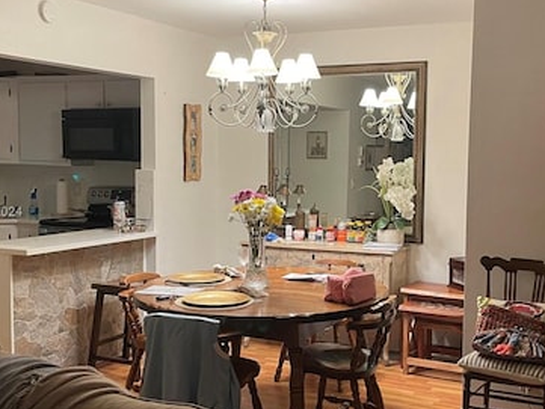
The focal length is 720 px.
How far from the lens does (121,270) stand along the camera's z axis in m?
5.51

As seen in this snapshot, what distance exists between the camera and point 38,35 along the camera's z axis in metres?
4.48

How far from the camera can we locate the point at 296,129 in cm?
603

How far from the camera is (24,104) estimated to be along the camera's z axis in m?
6.68

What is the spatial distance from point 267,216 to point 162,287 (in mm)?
737

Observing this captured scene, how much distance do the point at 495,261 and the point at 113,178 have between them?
4.02 meters

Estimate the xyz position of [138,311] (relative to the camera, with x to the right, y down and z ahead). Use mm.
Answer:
(-902, 723, 4933)

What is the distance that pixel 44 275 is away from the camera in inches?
189

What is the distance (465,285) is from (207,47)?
3.17 meters

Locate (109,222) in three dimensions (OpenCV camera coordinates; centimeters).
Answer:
(-135, 15, 608)

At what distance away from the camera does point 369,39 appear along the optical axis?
18.4 ft

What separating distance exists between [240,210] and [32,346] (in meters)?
1.76

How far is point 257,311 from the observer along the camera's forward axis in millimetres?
3486

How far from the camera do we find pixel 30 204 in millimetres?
7049

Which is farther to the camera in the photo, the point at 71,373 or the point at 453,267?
the point at 453,267

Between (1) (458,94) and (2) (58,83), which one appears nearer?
(1) (458,94)

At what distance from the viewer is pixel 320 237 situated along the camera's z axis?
580 cm

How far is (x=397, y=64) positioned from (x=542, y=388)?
293 cm

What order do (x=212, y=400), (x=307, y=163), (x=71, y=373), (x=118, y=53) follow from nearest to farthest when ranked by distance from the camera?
1. (x=71, y=373)
2. (x=212, y=400)
3. (x=118, y=53)
4. (x=307, y=163)

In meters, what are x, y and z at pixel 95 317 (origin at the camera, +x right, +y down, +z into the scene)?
(-1.19, 0.77, 4.98)

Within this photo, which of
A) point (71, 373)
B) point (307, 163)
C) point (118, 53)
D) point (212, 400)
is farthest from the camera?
point (307, 163)

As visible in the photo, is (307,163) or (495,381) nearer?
(495,381)

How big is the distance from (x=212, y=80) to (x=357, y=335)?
3.12 meters
